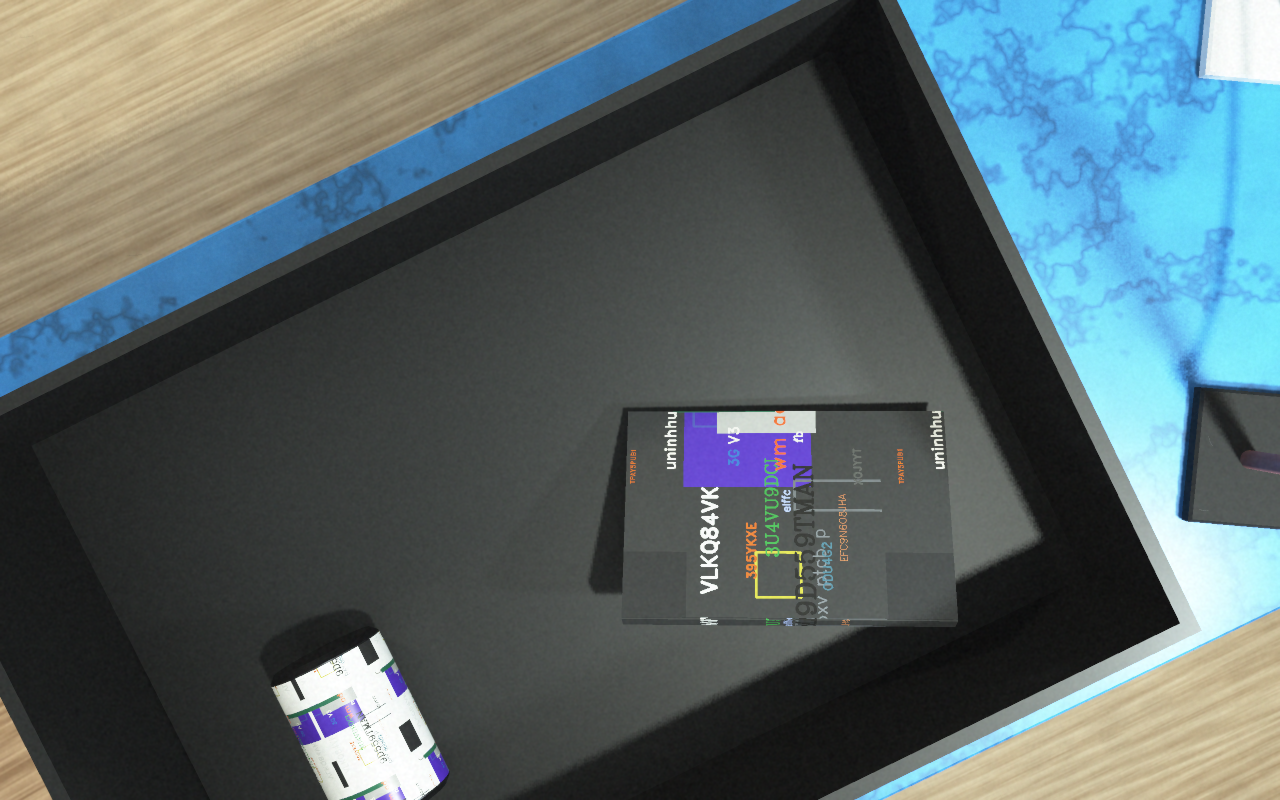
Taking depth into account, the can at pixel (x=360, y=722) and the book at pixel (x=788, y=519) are 29 centimetres apart.
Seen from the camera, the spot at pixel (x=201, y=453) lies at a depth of 95 centimetres.
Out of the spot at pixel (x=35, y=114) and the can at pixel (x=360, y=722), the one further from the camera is the spot at pixel (x=35, y=114).
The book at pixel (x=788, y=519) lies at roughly 89 centimetres from the camera.
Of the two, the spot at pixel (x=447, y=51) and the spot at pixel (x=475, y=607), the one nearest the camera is the spot at pixel (x=475, y=607).
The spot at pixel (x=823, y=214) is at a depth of 94 centimetres.
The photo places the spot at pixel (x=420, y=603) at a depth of 95 centimetres.
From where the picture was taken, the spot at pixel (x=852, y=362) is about 94 centimetres away.
